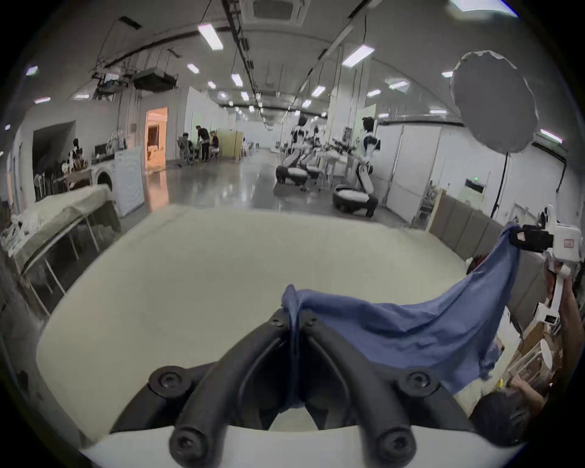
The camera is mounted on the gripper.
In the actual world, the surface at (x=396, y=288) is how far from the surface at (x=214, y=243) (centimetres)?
71.3 centimetres.
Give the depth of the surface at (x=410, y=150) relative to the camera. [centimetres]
246.9 centimetres.
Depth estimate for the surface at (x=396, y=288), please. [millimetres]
540 millimetres.
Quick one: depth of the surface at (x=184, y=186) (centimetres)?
305.0 centimetres.
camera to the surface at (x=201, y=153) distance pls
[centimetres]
531.8 centimetres.
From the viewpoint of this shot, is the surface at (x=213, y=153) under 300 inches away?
Yes.
